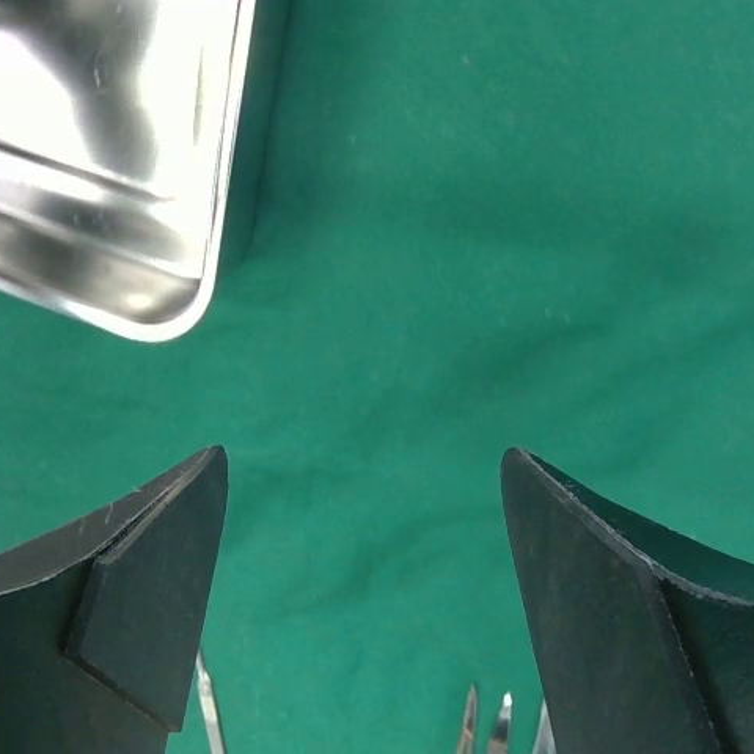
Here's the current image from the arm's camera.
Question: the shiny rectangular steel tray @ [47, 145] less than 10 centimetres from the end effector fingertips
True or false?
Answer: false

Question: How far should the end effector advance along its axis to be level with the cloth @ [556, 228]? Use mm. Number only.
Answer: 90

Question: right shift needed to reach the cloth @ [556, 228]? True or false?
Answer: true

